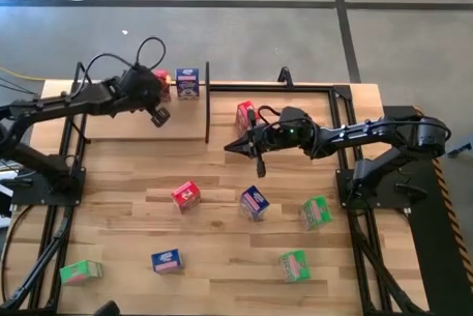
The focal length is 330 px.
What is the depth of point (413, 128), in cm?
72.3
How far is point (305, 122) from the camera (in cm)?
79.5
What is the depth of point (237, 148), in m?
0.893
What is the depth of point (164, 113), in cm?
93.1
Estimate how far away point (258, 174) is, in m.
0.850
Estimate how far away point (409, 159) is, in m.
0.756
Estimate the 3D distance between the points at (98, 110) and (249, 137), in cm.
39.4
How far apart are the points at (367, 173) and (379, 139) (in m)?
0.194
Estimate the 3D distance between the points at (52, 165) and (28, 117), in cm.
23.8
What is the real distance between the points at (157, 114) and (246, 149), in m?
0.271
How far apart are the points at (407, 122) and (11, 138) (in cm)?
84.9
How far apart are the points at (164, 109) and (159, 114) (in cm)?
1.9
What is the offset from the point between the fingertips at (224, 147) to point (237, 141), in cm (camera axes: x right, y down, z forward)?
3.6, -1.7, -1.2
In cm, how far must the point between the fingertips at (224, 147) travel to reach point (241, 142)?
5.0
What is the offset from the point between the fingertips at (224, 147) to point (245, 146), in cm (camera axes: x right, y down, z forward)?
5.6, -0.3, -2.8
